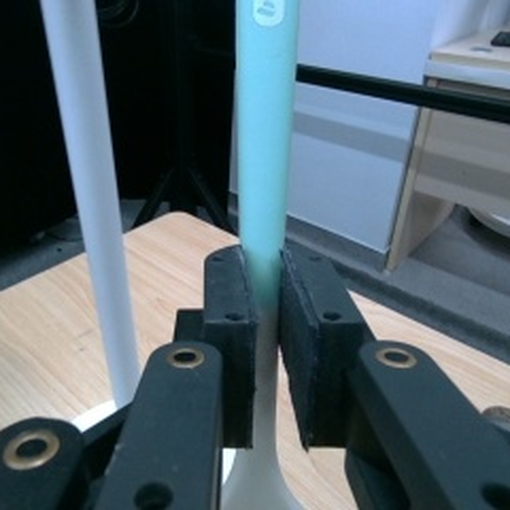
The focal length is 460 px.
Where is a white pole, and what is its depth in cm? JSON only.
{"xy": [86, 134], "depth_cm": 18.6}
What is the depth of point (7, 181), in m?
1.524
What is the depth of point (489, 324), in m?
1.340
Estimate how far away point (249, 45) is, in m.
0.082
